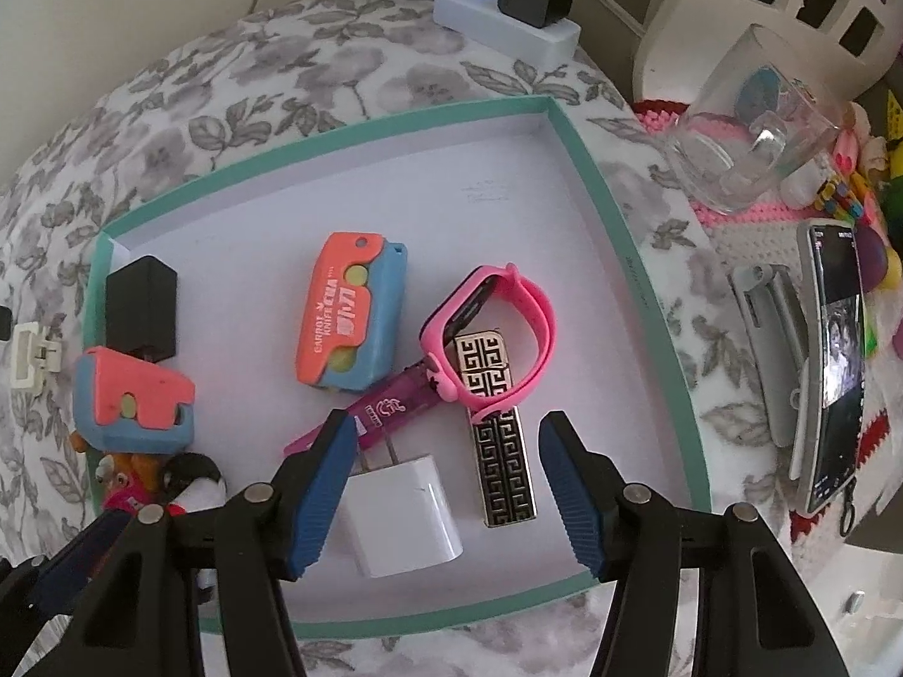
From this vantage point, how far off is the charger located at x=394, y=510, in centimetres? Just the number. 13.0
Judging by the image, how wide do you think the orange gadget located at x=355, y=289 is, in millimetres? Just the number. 41
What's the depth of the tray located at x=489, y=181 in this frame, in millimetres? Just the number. 203
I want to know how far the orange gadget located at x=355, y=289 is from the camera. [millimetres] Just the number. 162
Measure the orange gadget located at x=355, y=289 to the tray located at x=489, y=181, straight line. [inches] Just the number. 3.8
